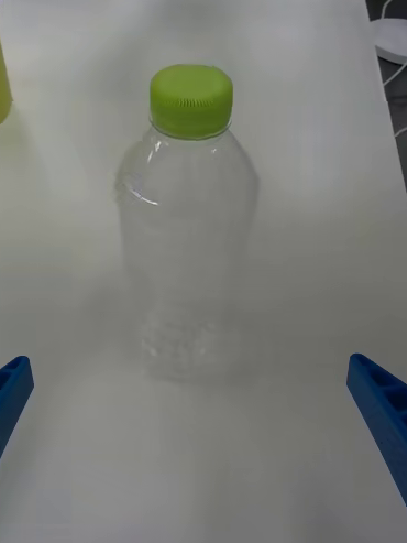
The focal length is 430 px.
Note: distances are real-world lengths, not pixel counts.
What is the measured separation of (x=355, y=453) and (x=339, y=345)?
0.075m

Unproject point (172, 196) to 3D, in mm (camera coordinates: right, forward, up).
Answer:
(-13, 171, 30)

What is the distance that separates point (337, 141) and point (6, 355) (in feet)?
1.293

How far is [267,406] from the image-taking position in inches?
11.57

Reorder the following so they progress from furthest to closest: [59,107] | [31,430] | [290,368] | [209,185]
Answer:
[59,107] → [290,368] → [31,430] → [209,185]

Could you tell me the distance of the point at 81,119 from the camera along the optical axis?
1.591 feet

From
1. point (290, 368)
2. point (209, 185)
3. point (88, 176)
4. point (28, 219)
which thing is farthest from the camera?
point (88, 176)

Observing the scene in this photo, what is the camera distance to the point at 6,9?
0.655m

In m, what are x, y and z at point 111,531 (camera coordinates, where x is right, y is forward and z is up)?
(-0.051, 0.248, -0.145)

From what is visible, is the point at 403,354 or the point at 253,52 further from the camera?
the point at 253,52

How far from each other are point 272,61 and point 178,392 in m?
0.489

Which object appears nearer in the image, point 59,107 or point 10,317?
point 10,317

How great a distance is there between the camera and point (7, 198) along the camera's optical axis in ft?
1.316

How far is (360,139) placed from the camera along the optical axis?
48.3cm

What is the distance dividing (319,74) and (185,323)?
0.423 metres

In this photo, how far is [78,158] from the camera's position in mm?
442

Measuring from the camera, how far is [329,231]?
1.290ft

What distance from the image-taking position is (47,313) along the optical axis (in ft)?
1.083

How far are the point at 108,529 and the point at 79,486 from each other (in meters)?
0.029

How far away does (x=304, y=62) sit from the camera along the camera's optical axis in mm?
590

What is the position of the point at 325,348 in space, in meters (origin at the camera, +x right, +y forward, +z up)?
(0.089, 0.322, -0.056)

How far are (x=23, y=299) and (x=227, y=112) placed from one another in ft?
0.810

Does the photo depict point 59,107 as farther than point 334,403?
Yes
